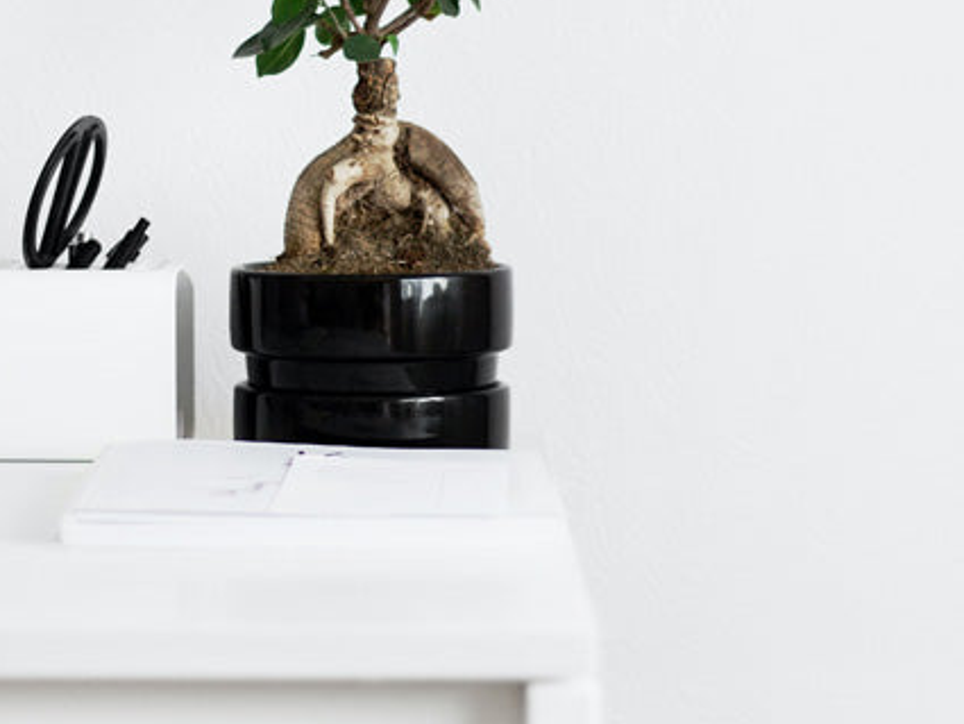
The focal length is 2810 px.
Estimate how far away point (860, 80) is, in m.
1.813
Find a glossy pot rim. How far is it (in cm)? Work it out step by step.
Location: (368, 278)
Opposite edges: (230, 268), (509, 271)
Apparent size = √((509 - 230)² + (271 - 268)²) = 279 px
Real size ≈ 15.9 cm
Distance from the camera = focal length × real size / apparent size = 2810 × 15.9 / 279 = 160.1 cm
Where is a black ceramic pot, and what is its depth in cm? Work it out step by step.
Location: (373, 357)
Opposite edges: (234, 346), (495, 364)
Apparent size = √((495 - 234)² + (364 - 346)²) = 262 px
Real size ≈ 14.5 cm
Distance from the camera = focal length × real size / apparent size = 2810 × 14.5 / 262 = 155.5 cm
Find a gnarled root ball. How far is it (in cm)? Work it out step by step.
Location: (384, 196)
Opposite edges: (332, 146), (468, 271)
Apparent size = √((468 - 332)² + (271 - 146)²) = 185 px
Real size ≈ 10.6 cm
Distance from the camera = focal length × real size / apparent size = 2810 × 10.6 / 185 = 161.0 cm
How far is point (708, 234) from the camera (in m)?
1.813
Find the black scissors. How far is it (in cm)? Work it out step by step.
Location: (73, 203)
Opposite edges: (71, 264), (82, 114)
Apparent size = √((82 - 71)² + (264 - 114)²) = 150 px
Real size ≈ 8.8 cm
Distance from the camera = focal length × real size / apparent size = 2810 × 8.8 / 150 = 164.9 cm
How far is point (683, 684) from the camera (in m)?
1.810
